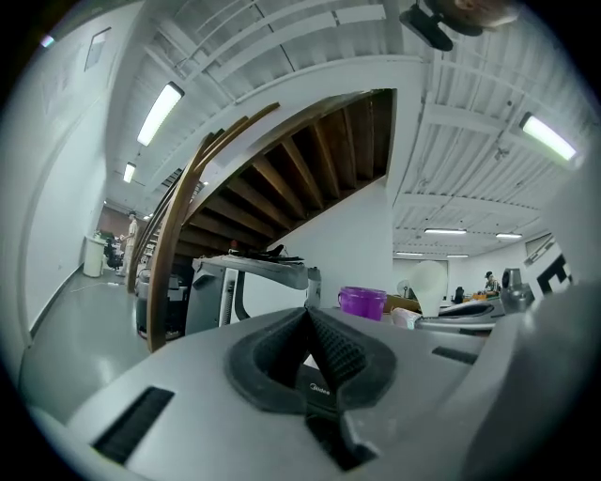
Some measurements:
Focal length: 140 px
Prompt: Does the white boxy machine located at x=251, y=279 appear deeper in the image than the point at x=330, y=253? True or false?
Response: False.

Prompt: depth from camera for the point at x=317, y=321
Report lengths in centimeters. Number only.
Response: 9.3

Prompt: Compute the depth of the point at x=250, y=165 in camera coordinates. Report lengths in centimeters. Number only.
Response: 99.1

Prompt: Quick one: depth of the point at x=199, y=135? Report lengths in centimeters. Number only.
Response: 133.5

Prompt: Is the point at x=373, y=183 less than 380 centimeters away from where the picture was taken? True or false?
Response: True.

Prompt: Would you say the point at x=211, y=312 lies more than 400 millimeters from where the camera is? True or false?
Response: True.

